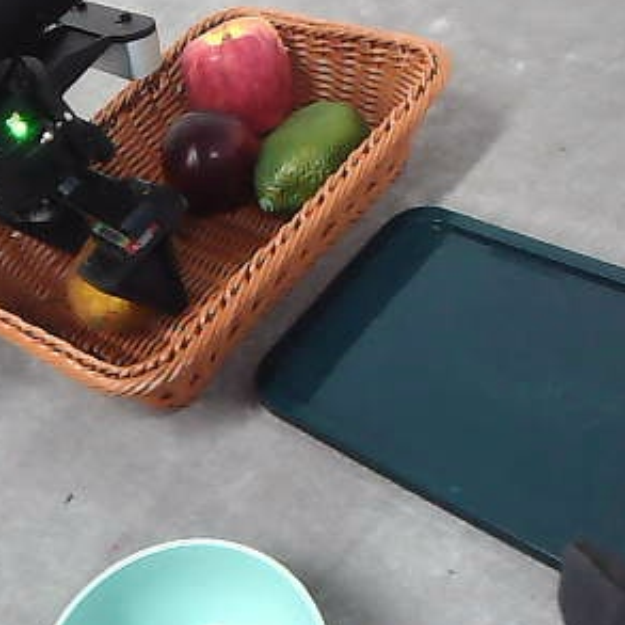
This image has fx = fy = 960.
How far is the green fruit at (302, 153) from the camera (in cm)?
55.2
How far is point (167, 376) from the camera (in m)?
0.463
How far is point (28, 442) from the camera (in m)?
0.537
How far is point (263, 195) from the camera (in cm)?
55.4
